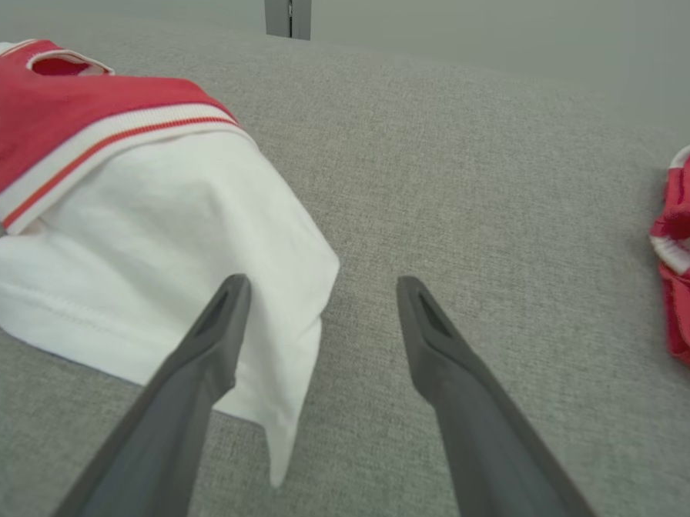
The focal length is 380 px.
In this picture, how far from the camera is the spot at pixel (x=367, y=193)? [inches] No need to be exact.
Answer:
7in
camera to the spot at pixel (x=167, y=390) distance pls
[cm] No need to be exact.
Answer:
7cm
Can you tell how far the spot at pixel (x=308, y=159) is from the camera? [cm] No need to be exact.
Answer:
20cm
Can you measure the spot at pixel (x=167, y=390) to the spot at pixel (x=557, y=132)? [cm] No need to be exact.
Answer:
27cm
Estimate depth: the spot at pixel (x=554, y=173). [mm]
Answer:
218mm
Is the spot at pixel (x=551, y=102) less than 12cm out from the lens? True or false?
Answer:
False
